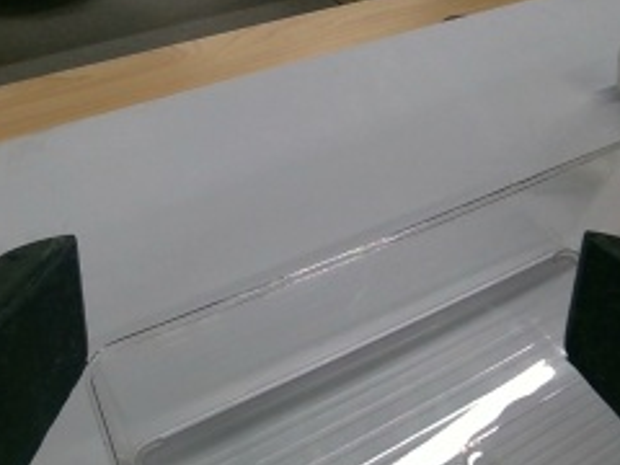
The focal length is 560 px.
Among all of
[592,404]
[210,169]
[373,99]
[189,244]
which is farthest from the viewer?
[373,99]

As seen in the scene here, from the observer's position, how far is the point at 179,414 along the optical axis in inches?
9.32

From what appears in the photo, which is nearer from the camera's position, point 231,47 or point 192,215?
point 192,215

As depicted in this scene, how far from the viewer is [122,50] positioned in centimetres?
150.6

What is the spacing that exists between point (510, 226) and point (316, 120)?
142 mm

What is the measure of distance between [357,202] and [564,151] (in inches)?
5.93

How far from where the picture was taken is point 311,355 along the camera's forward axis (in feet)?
0.857

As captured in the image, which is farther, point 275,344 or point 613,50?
point 613,50

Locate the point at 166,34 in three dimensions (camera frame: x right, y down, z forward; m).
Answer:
(-0.413, -0.568, 1.574)

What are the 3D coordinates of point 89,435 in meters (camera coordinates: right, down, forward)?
(-0.092, 0.085, 0.227)

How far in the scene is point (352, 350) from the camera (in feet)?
0.869

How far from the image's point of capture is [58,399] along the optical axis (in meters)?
0.083

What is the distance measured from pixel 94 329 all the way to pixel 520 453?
19.7cm

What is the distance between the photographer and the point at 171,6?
167.9 centimetres

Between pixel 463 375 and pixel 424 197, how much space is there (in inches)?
4.60

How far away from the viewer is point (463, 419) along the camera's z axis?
0.809 ft

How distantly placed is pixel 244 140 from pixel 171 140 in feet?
0.153

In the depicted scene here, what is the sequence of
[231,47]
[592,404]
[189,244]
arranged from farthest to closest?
1. [231,47]
2. [189,244]
3. [592,404]

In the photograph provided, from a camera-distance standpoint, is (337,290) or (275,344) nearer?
(275,344)

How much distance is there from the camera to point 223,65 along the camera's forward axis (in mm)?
450

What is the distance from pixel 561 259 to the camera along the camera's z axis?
0.314 m

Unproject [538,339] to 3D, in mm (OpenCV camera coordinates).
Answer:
(109, 51, 278)

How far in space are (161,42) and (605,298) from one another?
1.621 metres
